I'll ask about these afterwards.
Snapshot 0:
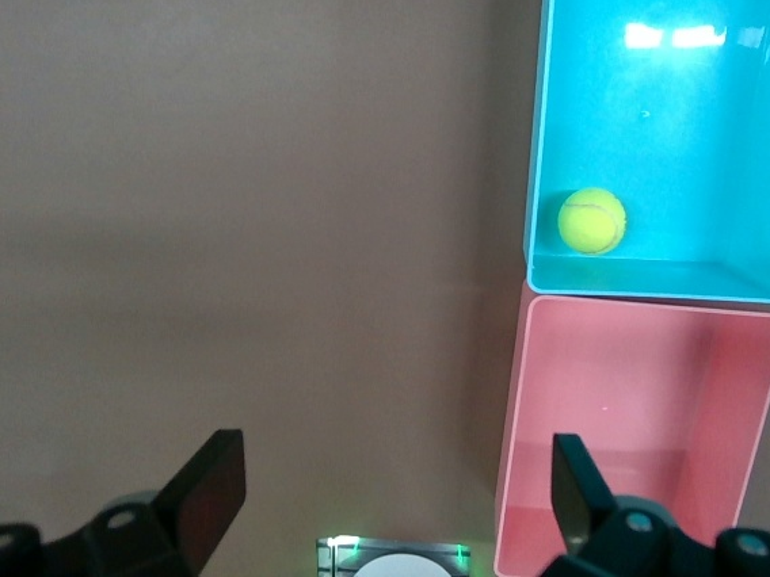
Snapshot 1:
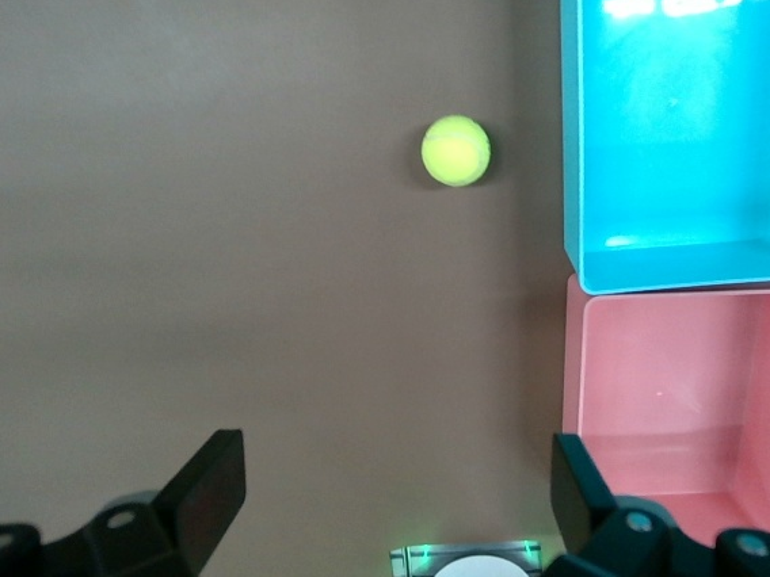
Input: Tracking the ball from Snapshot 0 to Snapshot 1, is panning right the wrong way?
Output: yes
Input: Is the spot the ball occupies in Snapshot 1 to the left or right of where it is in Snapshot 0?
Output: left
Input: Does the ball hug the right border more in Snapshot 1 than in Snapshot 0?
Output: no
